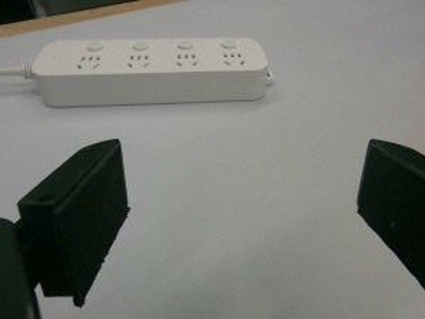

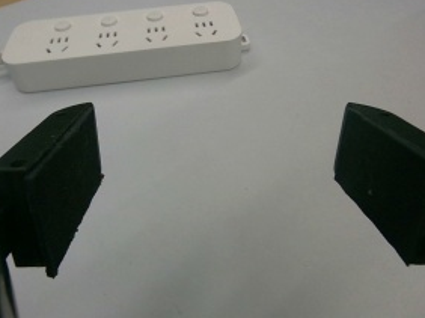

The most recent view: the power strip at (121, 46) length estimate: 0.202 metres
